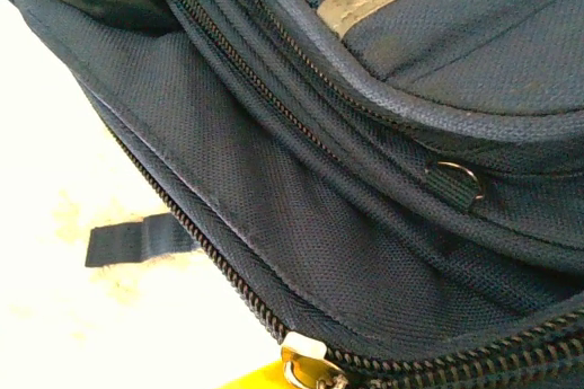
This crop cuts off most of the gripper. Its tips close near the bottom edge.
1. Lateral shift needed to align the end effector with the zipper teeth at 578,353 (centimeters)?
right 3.5 cm
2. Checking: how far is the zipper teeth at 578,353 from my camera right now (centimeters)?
6.2 cm
